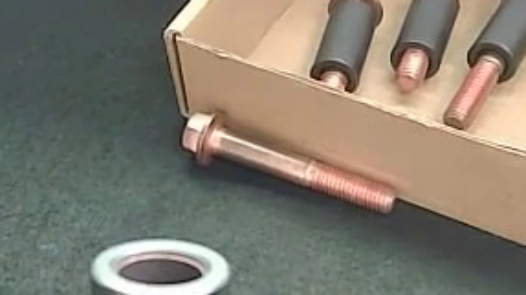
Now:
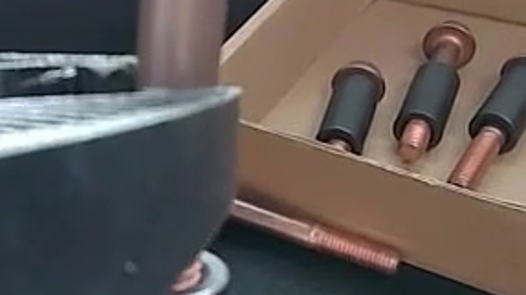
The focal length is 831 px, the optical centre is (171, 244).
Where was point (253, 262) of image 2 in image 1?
[249, 199]
